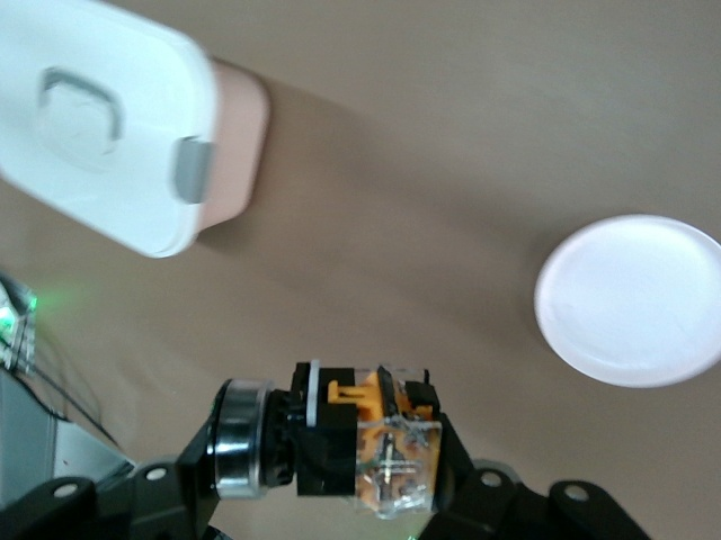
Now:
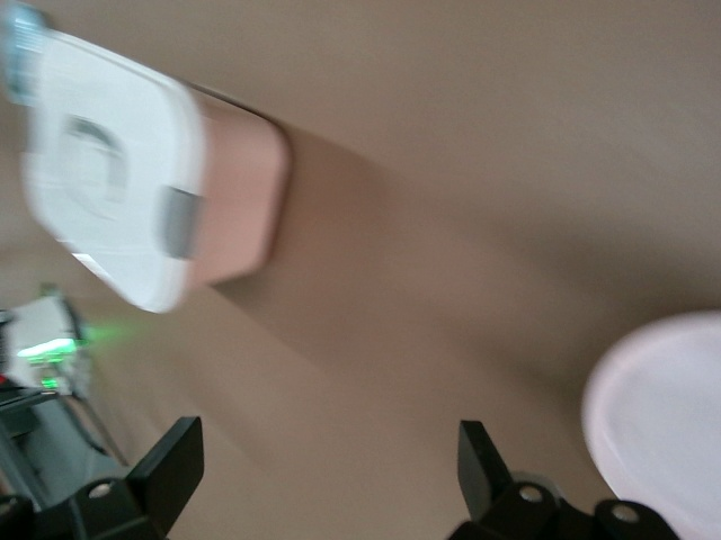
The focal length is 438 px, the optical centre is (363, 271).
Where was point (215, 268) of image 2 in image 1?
[214, 213]
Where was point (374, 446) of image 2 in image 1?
[364, 355]
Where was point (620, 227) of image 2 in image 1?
[556, 159]
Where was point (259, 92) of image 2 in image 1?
[234, 46]
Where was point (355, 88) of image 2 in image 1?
[335, 45]
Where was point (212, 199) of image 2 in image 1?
[218, 148]
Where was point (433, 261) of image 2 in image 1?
[411, 195]
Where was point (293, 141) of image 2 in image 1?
[273, 93]
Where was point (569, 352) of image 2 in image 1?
[520, 256]
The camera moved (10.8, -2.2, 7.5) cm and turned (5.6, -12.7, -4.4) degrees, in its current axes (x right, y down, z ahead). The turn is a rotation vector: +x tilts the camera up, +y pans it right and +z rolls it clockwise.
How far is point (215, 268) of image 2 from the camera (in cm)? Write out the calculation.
Same point in image 1: (214, 213)
Lens distortion: small
With the camera's turn undone = (214, 213) rotated by (-5.6, 12.7, 4.4) degrees = (320, 251)
Shift in x = 320 - 215 = 105 px
Pixels from centre = 320 - 363 = -43 px
Depth = (focal length * move right - pixels from centre * move ahead) / shift = (438 * 10.8 - (-43) * 7.5) / 105 = (4730.4 - (-322.5)) / 105 = 5052.9 / 105 = 48.1 cm
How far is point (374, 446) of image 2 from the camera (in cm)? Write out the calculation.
Same point in image 1: (364, 355)
Lens distortion: small
With the camera's turn undone = (364, 355) rotated by (-5.6, 12.7, 4.4) degrees = (455, 407)
Shift in x = 455 - 374 = 81 px
Pixels from centre = 455 - 363 = 92 px
Depth = (focal length * move right - pixels from centre * move ahead) / shift = (438 * 10.8 - 92 * 7.5) / 81 = (4730.4 - 690) / 81 = 4040.4 / 81 = 49.9 cm
